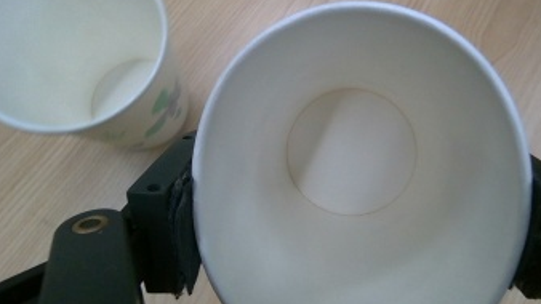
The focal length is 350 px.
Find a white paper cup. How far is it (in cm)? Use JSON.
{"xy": [359, 165], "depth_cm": 12.5}
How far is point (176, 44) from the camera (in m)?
0.21
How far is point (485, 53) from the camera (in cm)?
22.6
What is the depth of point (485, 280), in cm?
7.5
